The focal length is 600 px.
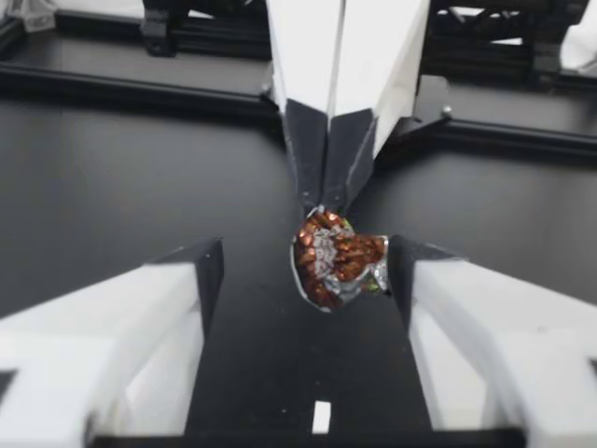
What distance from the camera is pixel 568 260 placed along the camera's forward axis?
0.478 meters

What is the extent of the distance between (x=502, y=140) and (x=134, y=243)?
37.5 centimetres

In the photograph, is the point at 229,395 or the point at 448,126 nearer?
the point at 229,395

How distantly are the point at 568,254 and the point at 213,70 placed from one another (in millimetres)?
437

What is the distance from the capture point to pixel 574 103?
696 mm

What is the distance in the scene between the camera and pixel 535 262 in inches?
18.63

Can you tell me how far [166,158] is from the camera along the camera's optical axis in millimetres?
548

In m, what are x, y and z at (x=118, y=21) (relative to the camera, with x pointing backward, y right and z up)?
(-0.750, -0.251, 0.251)

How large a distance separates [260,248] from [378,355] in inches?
5.06

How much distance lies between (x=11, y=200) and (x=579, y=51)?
2.213 ft

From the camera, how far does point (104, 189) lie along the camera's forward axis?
506mm

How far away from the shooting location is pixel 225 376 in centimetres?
37.0

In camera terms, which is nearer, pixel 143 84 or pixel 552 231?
pixel 552 231

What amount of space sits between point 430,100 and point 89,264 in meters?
0.379

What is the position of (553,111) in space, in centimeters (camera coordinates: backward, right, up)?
(-67.5, 26.8, 12.4)

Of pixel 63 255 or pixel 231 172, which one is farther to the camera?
pixel 231 172

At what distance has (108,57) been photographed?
27.60 inches

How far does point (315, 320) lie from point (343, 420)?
0.078 meters

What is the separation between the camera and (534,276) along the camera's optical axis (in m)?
0.461

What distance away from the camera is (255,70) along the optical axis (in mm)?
701

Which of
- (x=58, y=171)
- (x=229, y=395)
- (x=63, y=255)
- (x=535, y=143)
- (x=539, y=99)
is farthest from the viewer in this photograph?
(x=539, y=99)

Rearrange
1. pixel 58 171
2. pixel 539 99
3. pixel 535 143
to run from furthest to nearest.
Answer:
pixel 539 99 > pixel 535 143 > pixel 58 171

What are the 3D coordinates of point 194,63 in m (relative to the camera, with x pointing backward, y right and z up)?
(-0.703, -0.145, 0.185)
